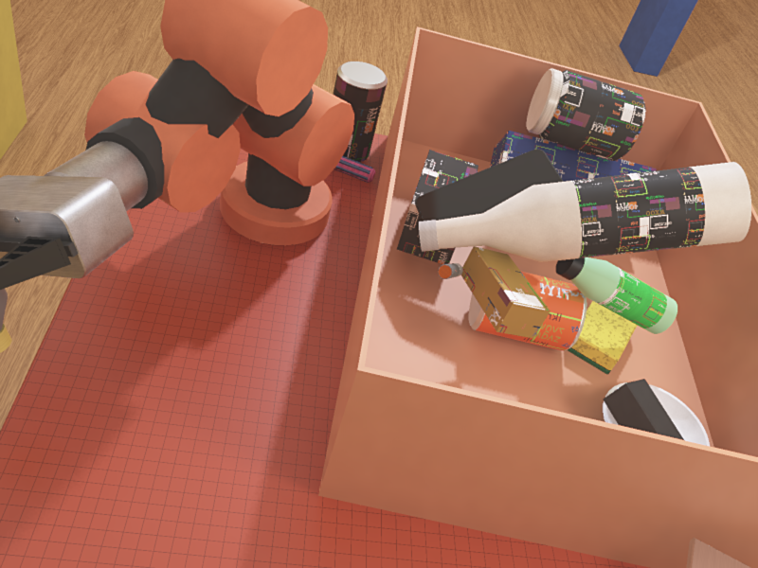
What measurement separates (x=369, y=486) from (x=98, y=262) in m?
0.279

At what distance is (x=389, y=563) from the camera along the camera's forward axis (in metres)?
0.561

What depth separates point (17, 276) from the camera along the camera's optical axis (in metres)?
0.492

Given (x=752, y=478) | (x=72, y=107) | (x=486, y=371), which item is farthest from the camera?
(x=72, y=107)

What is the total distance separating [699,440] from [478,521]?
0.269 metres

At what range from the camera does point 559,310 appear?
728mm

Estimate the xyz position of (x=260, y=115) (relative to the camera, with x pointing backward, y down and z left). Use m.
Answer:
(-0.681, -0.164, 0.116)

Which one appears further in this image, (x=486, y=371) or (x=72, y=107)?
(x=72, y=107)

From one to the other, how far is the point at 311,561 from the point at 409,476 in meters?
0.102

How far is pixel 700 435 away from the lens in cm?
70.6

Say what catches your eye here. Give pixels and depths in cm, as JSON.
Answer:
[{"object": "jar", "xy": [586, 114], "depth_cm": 84.6}, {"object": "sponge", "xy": [603, 338], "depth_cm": 76.9}]

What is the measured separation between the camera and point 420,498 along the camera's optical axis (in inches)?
22.68

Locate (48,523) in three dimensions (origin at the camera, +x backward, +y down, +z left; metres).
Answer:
(-0.525, 0.181, 0.249)

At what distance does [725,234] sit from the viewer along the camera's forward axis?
0.643 m

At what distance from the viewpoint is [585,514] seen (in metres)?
0.565

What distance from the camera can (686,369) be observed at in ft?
2.634

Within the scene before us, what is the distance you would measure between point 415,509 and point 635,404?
229mm

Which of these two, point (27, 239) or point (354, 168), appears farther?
point (354, 168)
